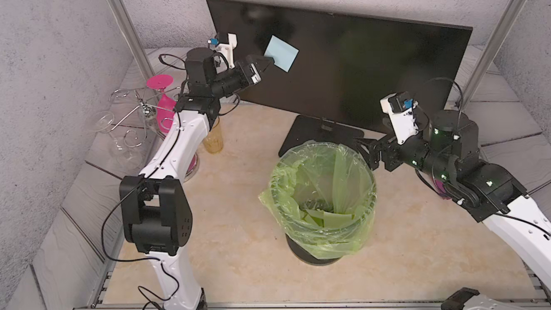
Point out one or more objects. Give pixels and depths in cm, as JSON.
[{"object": "green plastic bin liner", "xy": [322, 196], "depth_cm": 87.6}, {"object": "black mesh trash bin", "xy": [295, 253], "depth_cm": 85.8}, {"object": "black flat monitor", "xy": [333, 71], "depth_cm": 108.5}, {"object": "black monitor stand base", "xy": [304, 128], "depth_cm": 114.0}, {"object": "clear wine glass", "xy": [102, 123], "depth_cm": 80.8}]
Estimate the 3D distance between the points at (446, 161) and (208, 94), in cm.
48.7
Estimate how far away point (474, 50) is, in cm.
108.4
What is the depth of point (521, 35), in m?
0.95
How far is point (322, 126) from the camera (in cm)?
112.1
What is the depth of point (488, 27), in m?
1.02
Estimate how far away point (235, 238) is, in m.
0.90
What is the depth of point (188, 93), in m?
0.69
